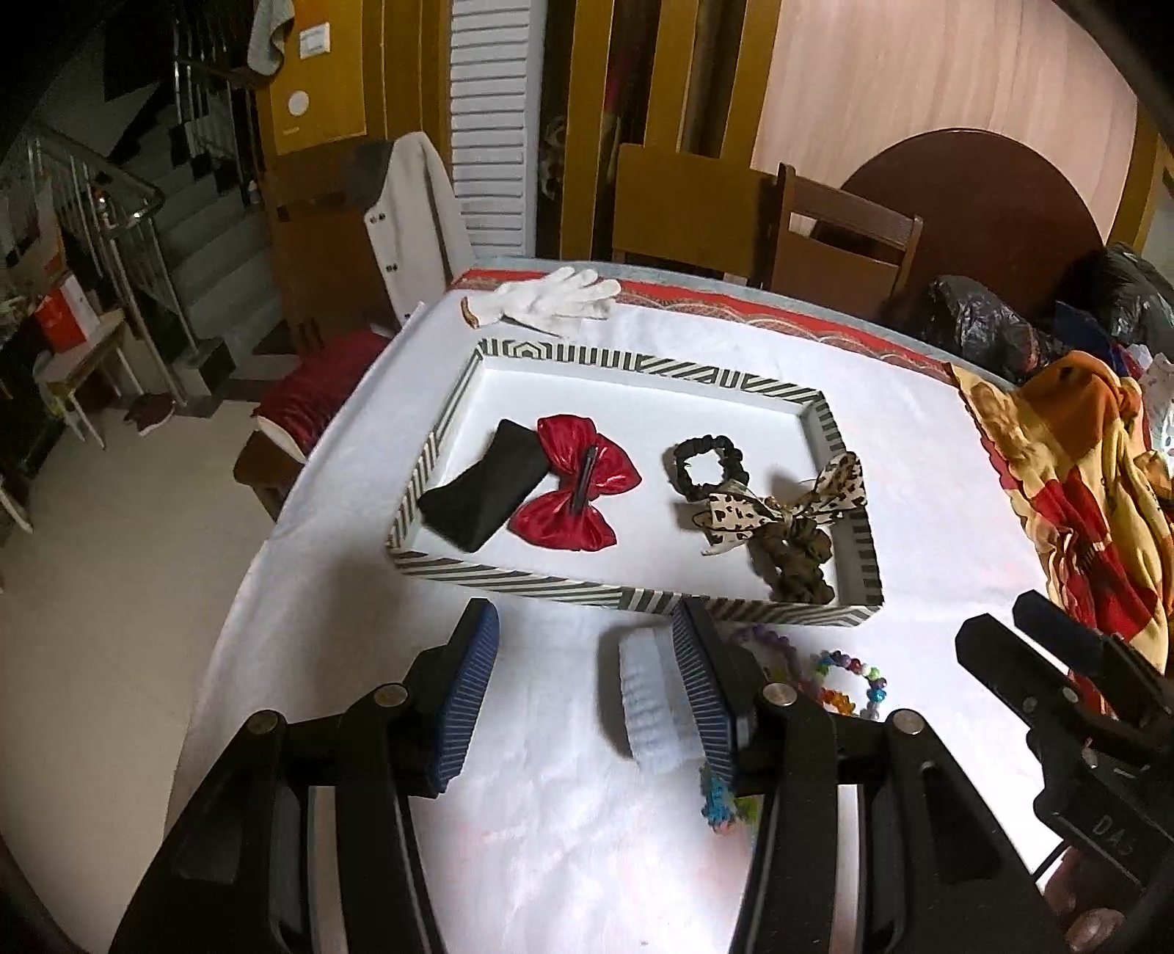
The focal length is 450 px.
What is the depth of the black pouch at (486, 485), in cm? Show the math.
True size ≈ 4.5 cm
Edge pixels: (469, 467), (514, 513)
Size in pixels = sqrt((514 - 469)^2 + (513 - 467)^2) = 64 px
Depth = focal length * true size / size in pixels = 450 * 4.5 / 64 = 31.6 cm
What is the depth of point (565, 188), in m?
0.899
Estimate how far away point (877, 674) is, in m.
0.251
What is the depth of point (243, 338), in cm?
163.4
